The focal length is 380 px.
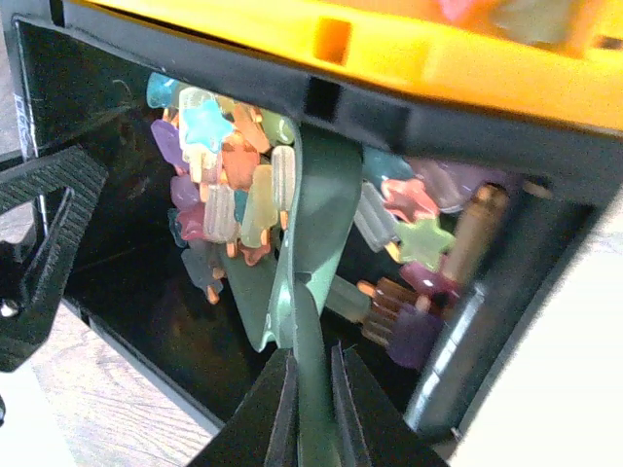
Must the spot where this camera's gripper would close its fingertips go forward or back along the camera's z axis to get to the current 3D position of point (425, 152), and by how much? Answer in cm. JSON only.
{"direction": "back", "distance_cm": 3.2}

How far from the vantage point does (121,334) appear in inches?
5.88

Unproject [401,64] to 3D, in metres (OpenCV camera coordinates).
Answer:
(0.015, -0.028, 0.062)

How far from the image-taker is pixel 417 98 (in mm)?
61

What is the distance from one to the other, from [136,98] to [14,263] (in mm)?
86

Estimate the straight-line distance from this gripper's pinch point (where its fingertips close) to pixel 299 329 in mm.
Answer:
14

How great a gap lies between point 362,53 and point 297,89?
1.3 cm

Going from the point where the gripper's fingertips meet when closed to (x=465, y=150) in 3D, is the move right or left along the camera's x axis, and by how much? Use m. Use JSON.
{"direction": "right", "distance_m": 0.025}

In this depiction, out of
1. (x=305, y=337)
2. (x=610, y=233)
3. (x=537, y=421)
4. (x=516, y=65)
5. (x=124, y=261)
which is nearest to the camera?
(x=516, y=65)

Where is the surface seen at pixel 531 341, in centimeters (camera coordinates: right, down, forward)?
(8.0, 3.9, 13.7)

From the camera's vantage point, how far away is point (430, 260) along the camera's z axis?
0.127 metres

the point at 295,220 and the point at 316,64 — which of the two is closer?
the point at 316,64

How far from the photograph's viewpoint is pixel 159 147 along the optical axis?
0.544 feet

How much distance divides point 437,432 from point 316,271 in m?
0.057

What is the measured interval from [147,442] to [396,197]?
362mm

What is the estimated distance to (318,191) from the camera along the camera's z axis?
105mm

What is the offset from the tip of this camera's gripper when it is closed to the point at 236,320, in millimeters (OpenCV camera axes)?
(-33, 3, 70)

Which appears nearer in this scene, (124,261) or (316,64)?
(316,64)

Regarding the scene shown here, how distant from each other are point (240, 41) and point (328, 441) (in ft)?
0.259

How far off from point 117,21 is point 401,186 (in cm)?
8.9

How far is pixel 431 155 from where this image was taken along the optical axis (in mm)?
64

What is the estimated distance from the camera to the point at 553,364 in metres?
0.135

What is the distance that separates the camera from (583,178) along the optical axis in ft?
0.236

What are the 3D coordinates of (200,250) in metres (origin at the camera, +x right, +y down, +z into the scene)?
(-0.052, 0.008, 0.179)

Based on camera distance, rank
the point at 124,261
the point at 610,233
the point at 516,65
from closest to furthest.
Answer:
1. the point at 516,65
2. the point at 610,233
3. the point at 124,261

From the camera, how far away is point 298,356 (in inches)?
3.20

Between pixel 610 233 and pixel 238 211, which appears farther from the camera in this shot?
pixel 238 211
